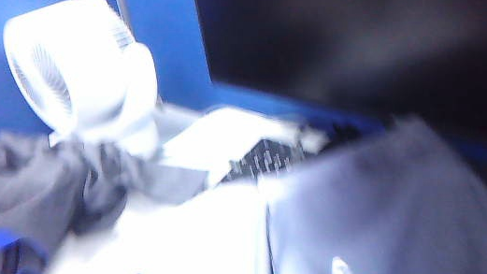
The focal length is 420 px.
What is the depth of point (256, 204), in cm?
46.2
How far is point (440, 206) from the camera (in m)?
0.343
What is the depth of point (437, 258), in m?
0.313
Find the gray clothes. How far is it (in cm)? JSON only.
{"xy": [31, 195], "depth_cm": 49.6}
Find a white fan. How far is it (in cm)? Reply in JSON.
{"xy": [81, 75], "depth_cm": 66.8}
